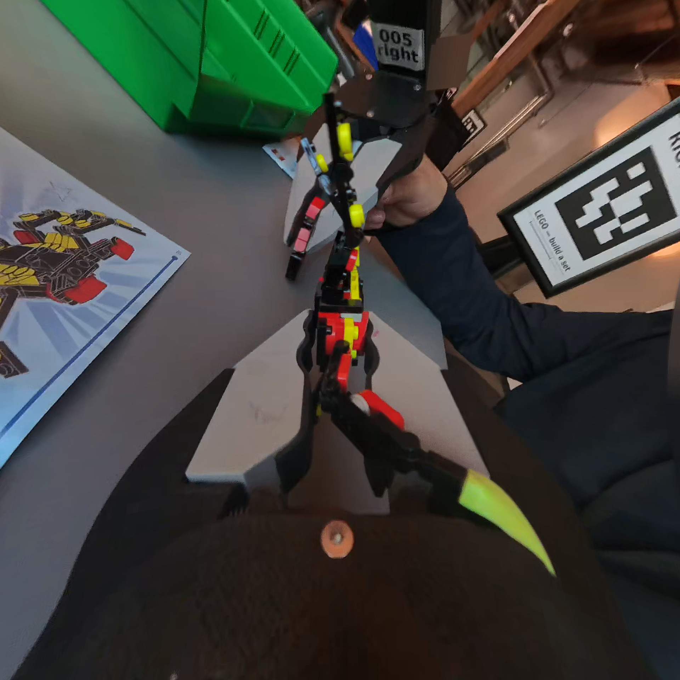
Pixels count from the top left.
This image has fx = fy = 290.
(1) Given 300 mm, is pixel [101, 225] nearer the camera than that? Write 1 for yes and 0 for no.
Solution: 1
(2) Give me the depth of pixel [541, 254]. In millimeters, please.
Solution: Estimated at 644 mm.
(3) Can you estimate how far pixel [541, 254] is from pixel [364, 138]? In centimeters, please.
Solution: Close to 60.6 cm.
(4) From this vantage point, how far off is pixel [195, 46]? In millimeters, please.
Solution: It's about 173 mm away.
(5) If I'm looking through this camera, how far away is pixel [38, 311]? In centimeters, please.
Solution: 11.0 cm from the camera.
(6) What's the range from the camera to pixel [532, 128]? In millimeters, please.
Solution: Its depth is about 4851 mm.
